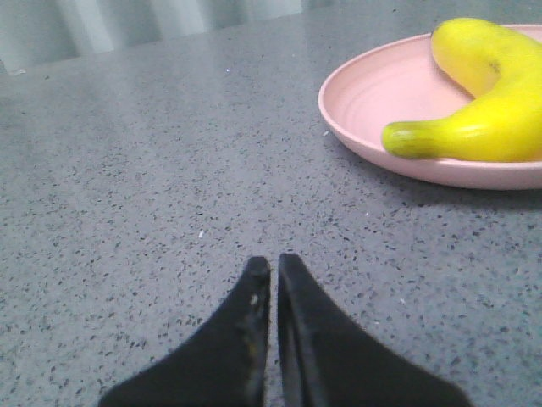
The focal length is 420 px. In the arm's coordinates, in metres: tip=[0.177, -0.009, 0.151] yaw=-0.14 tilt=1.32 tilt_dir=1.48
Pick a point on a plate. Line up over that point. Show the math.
Plate: pixel (373, 93)
Spot straight below the gripper: (285, 393)
Error right in the picture ≈ 0.074 m
Error up in the picture ≈ 0.223 m
Picture right, in the arm's axes = (cos(yaw), sin(yaw)) = (cos(-0.14), sin(-0.14)) = (0.990, -0.140)
Picture up, in the arm's axes = (-sin(yaw), cos(yaw)) = (0.140, 0.990)
Move = error right · picture right + error up · picture up = 0.074 · (0.990, -0.140) + 0.223 · (0.140, 0.990) = (0.104, 0.210) m
Goal = tip + move = (0.177, -0.009) + (0.104, 0.210) = (0.281, 0.201) m
Length of the move = √(0.104² + 0.210²) = 0.234 m
Lined up before the move (within 0.02 m)? 0.234 ≥ 0.02, so no
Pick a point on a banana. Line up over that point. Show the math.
Banana: pixel (482, 109)
Spot straight below the gripper: (285, 393)
Error right in the picture ≈ 0.098 m
Error up in the picture ≈ 0.103 m
Picture right, in the arm's axes = (cos(yaw), sin(yaw)) = (cos(-0.14), sin(-0.14)) = (0.990, -0.140)
Picture up, in the arm's axes = (-sin(yaw), cos(yaw)) = (0.140, 0.990)
Move = error right · picture right + error up · picture up = 0.098 · (0.990, -0.140) + 0.103 · (0.140, 0.990) = (0.111, 0.088) m
Goal = tip + move = (0.177, -0.009) + (0.111, 0.088) = (0.288, 0.079) m
Length of the move = √(0.111² + 0.088²) = 0.142 m
Lined up before the move (within 0.02 m)? 0.142 ≥ 0.02, so no
